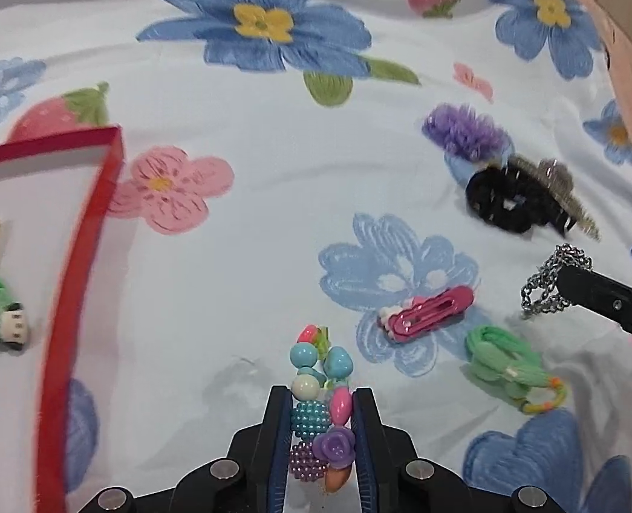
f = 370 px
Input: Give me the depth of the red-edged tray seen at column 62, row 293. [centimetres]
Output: Approximately 13.1 centimetres.
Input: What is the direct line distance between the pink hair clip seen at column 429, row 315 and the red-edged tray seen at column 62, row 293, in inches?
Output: Approximately 7.1 inches.
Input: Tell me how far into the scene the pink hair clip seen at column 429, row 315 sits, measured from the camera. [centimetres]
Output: Approximately 19.2 centimetres.
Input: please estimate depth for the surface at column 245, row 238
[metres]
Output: Approximately 0.203 metres.
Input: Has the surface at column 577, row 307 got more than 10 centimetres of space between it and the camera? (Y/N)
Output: Y.
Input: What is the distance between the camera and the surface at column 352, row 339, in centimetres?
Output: Approximately 17.8 centimetres.
